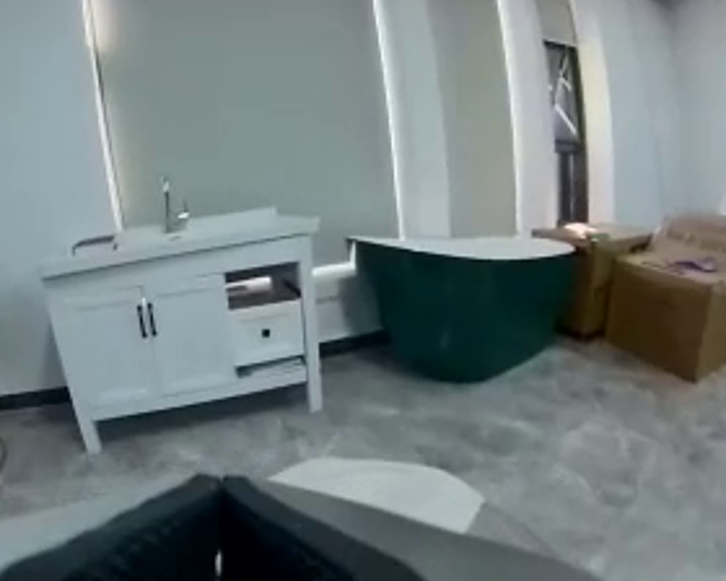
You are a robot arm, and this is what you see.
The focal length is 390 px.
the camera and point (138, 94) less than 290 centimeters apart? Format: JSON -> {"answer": true}
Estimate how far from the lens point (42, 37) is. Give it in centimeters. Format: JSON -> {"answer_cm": 114}
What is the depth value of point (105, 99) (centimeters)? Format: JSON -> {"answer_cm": 140}
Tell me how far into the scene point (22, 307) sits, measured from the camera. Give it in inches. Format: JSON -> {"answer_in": 52}
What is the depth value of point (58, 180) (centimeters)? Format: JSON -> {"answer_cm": 130}
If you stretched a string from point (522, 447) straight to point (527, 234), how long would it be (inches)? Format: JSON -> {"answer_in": 62}
